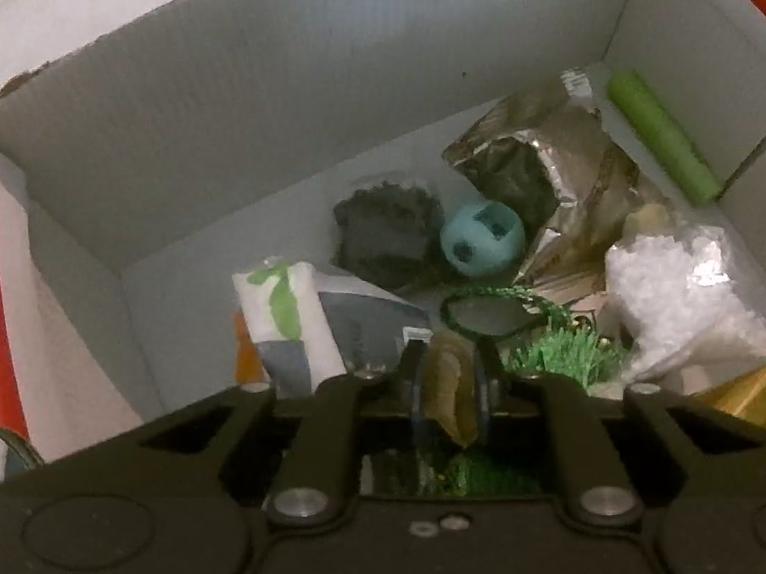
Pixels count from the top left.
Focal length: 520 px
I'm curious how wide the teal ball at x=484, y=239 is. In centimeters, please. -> Approx. 3.1 cm.
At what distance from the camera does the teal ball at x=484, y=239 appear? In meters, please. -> Approx. 0.187 m.
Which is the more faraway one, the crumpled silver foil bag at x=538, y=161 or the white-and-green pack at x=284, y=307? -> The crumpled silver foil bag.
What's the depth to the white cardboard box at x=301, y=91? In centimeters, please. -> Approx. 18.2 cm.
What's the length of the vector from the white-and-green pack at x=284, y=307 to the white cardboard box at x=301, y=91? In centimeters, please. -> Approx. 8.6 cm.
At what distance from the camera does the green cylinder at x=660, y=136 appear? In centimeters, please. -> Approx. 24.1 cm.
